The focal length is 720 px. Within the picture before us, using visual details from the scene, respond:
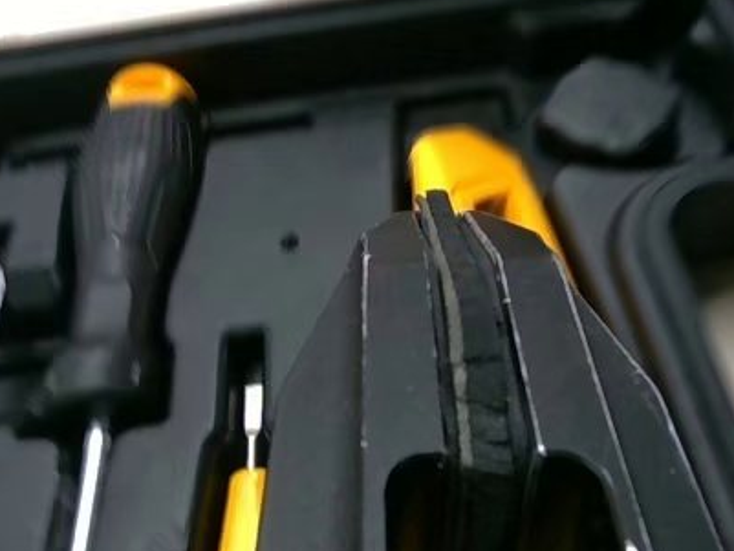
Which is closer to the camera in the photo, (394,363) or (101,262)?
(394,363)

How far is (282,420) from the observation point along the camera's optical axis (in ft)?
0.202

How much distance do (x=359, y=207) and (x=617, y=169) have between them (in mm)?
52

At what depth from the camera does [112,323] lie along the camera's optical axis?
125 mm

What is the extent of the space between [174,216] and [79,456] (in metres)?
0.048

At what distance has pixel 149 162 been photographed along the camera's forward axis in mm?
146

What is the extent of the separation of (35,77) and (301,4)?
6.3cm

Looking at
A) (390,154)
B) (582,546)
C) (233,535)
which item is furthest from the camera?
(390,154)

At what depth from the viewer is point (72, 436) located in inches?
4.63

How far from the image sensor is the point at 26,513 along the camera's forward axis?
4.09 inches

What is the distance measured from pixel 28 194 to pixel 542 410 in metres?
0.127

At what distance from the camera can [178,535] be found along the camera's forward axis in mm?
99

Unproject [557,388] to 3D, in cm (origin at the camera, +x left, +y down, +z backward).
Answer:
(-1.6, 1.0, -6.1)

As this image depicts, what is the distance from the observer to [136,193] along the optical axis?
5.59 inches

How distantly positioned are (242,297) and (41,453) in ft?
0.129

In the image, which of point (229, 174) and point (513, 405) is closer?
point (513, 405)

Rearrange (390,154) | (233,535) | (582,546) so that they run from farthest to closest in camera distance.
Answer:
(390,154)
(233,535)
(582,546)

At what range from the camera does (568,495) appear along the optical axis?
57 mm

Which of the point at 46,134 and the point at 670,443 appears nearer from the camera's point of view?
the point at 670,443

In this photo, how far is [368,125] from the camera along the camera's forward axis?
0.511ft

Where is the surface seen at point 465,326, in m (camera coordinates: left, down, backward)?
(-0.009, 0.005, -0.065)

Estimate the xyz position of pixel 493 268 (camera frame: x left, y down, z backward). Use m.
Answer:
(-0.013, -0.001, -0.075)

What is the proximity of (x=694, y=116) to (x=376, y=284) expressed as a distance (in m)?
0.111
